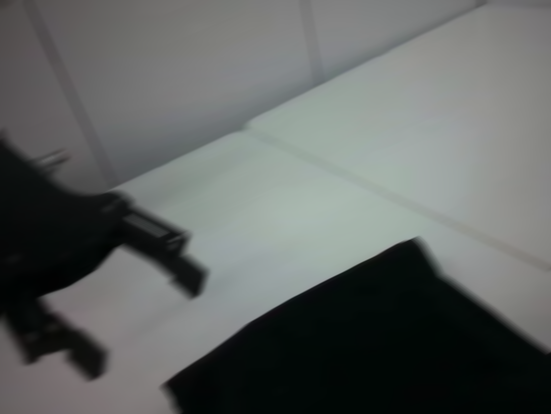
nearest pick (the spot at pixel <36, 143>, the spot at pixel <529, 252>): the spot at pixel <529, 252>
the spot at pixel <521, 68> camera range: 77.4 centimeters
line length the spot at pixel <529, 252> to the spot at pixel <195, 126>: 56.3 centimeters
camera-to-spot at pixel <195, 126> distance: 85.7 centimeters
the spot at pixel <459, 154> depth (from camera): 61.7 centimeters
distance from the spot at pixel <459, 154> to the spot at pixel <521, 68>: 25.5 centimeters
